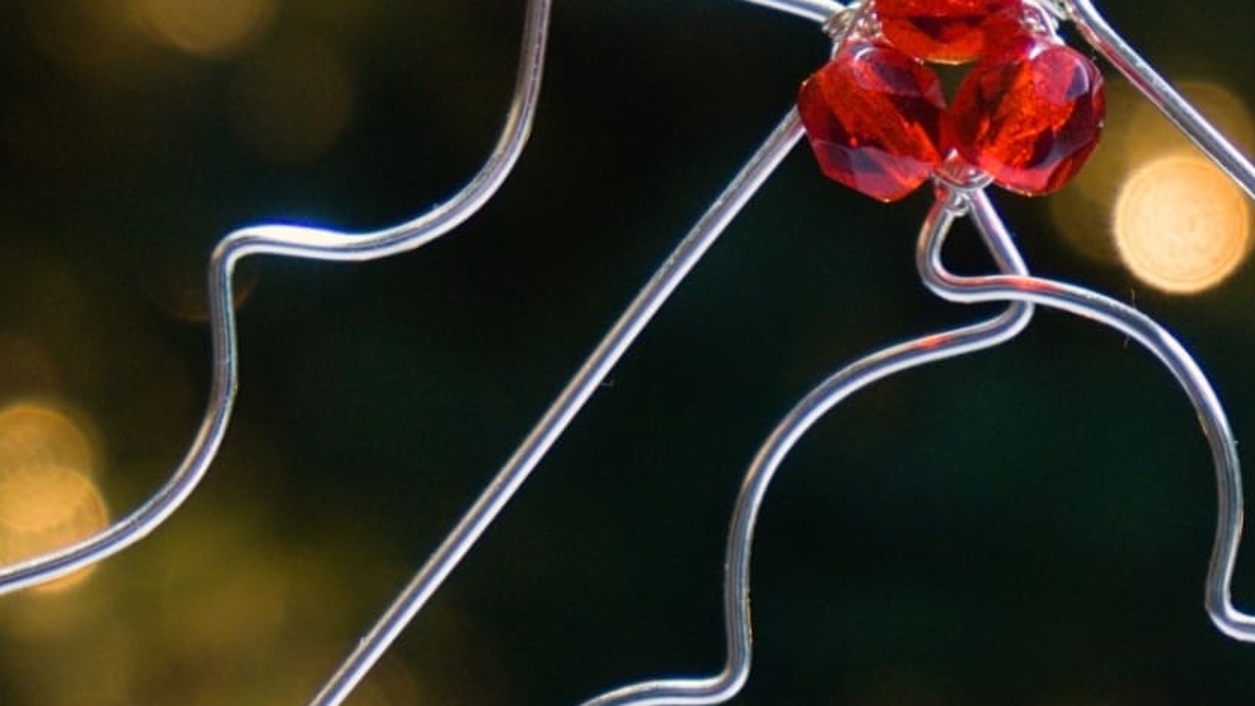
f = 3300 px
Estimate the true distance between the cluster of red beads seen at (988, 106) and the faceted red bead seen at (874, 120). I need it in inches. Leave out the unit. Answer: 0.2
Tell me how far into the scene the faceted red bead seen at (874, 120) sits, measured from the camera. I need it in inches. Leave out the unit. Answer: 6.6
